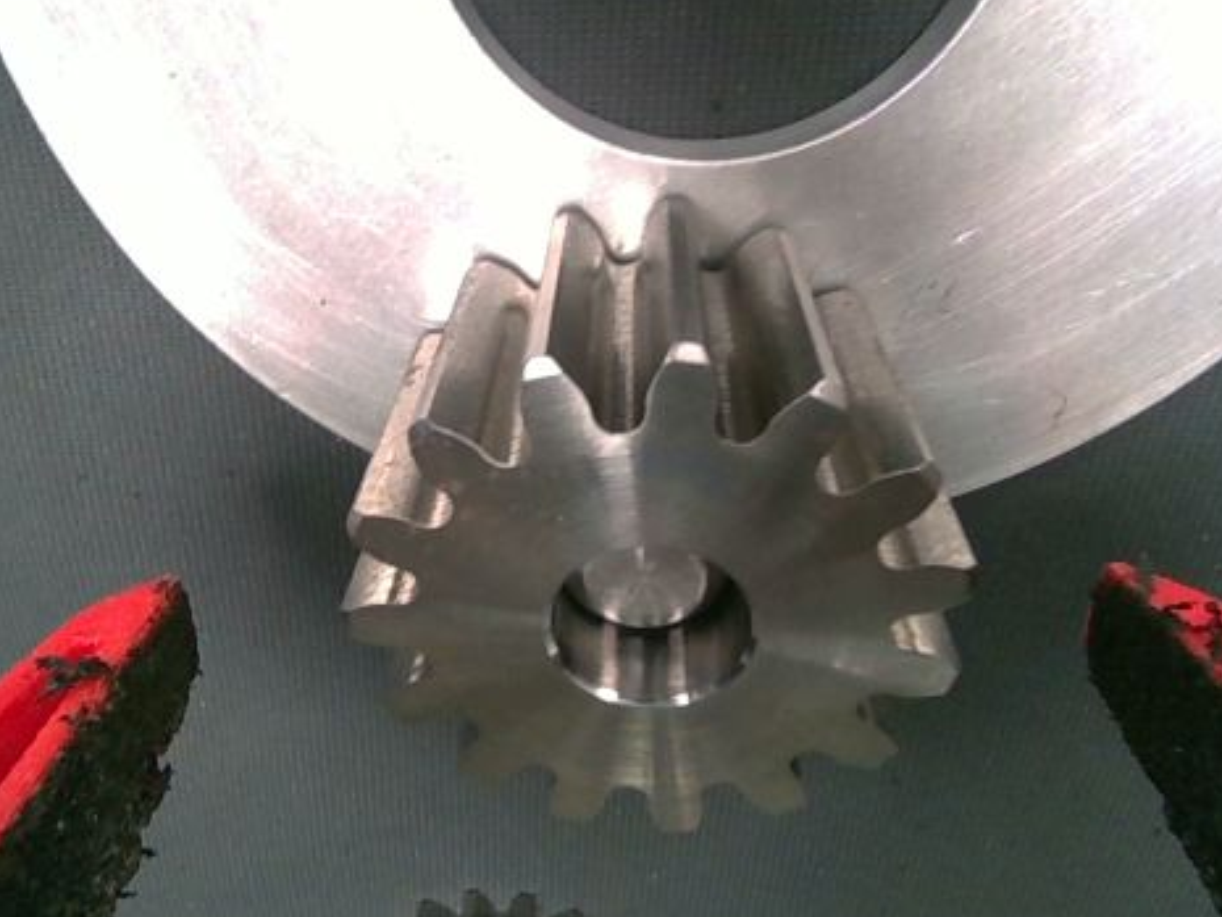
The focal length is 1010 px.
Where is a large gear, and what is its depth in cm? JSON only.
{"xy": [655, 529], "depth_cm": 7.8}
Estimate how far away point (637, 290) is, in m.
0.091
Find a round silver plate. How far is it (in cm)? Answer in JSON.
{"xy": [1070, 206], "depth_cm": 9.5}
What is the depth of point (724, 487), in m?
0.076
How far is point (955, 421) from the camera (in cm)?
10.6
